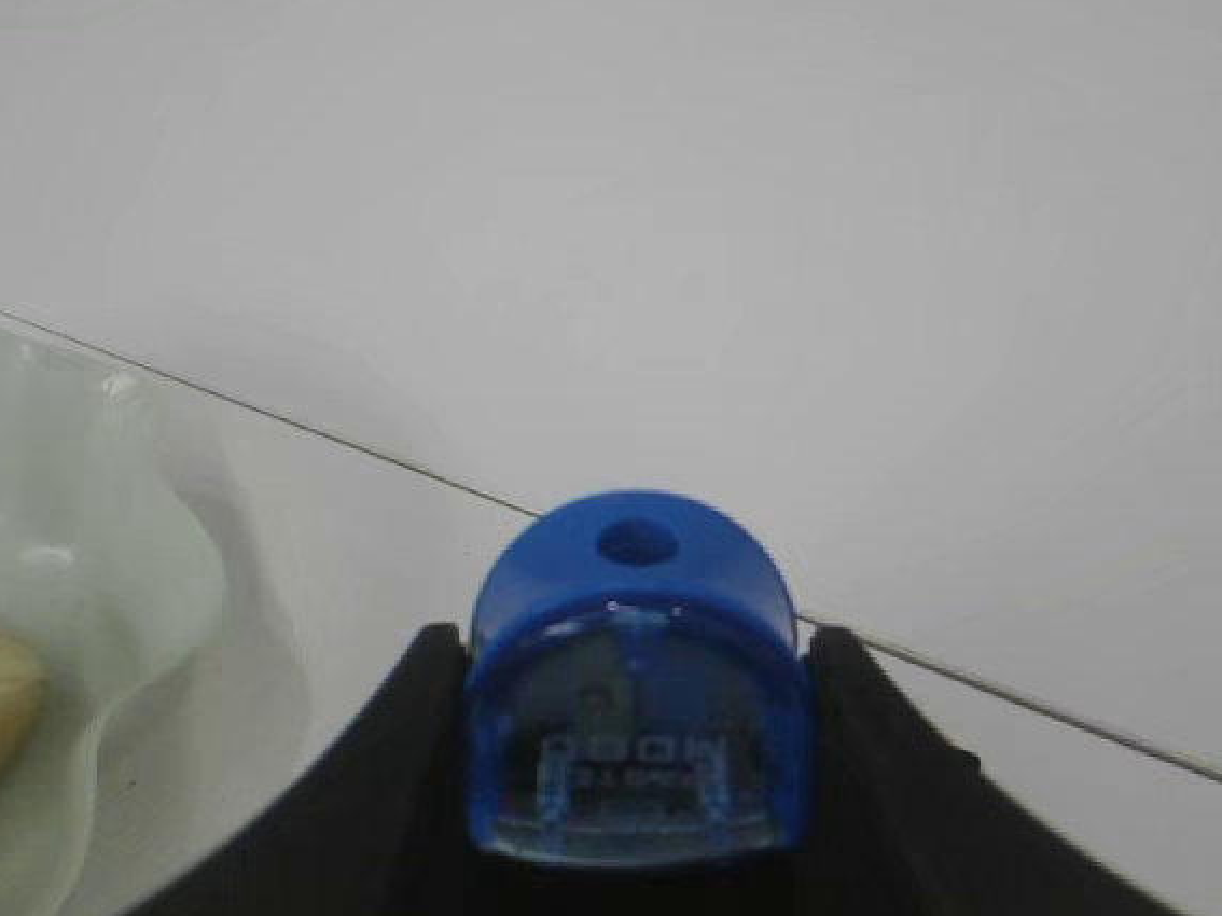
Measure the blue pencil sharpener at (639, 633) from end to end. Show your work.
Physical size ≈ 3.9 cm
Endpoints: (639, 492), (639, 867)
Apparent size = 867 - 492 = 375 px
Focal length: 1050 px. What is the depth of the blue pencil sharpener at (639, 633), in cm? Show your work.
Depth = focal length · physical size / apparent size = 1050 · 3.9 / 375 = 10.9 cm
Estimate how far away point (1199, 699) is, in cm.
28.1
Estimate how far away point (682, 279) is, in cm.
39.3
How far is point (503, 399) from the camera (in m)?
0.359
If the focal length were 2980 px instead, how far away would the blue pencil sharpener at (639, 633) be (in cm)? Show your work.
Depth = focal length · physical size / apparent size = 2980 · 3.9 / 375 = 31.0 cm
